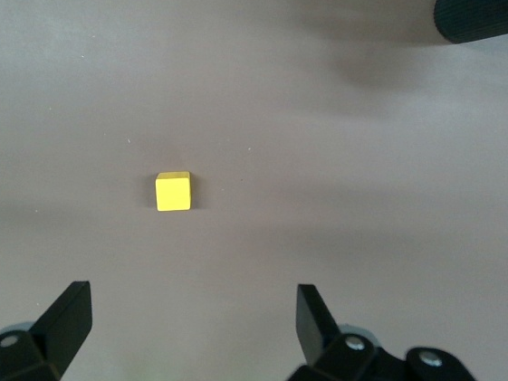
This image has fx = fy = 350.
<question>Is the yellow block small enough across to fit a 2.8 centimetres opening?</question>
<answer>no</answer>
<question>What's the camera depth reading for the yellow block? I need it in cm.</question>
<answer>51.9</answer>
